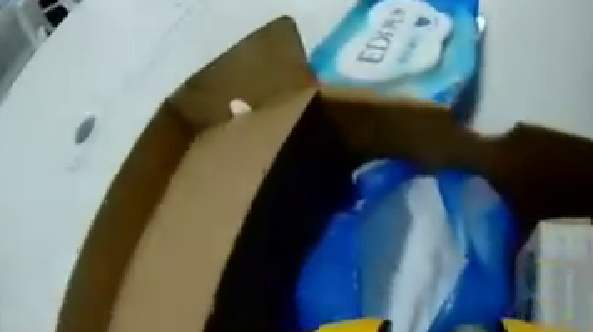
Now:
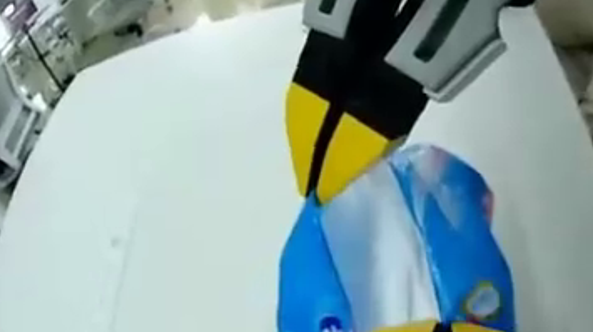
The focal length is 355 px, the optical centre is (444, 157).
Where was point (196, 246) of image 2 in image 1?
[267, 5]
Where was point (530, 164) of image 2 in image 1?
out of view
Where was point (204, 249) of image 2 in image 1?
[275, 8]
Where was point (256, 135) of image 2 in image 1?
out of view
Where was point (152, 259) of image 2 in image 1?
[217, 15]
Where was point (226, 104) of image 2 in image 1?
out of view
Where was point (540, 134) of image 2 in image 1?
out of view
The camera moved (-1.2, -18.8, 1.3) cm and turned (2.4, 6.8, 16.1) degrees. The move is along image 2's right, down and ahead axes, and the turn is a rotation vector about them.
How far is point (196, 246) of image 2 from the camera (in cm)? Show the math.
Same point in image 1: (267, 5)
Lens distortion: too large to triangulate
Depth ≈ 30.8 cm
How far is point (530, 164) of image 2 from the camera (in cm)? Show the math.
Same point in image 1: out of view, so can't triangulate
Depth ≈ 36.7 cm
